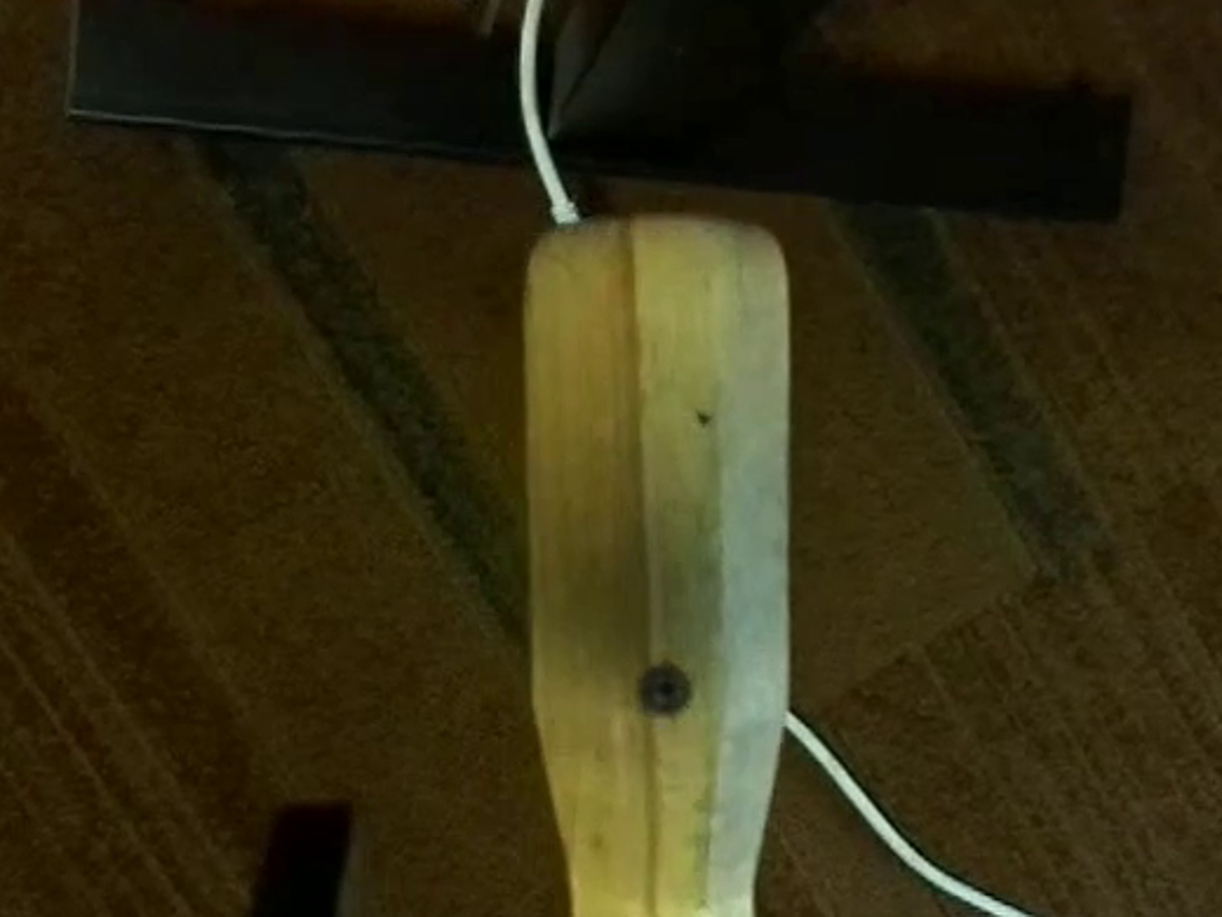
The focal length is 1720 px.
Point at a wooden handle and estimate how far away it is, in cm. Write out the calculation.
Location: (654, 619)
Endpoints: (532, 692), (788, 692)
Apparent size = 788 - 532 = 256 px
Real size ≈ 3.5 cm
Depth = focal length * real size / apparent size = 1720 * 3.5 / 256 = 23.5 cm
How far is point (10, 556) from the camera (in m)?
1.061
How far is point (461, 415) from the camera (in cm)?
108.0
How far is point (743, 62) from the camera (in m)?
0.789
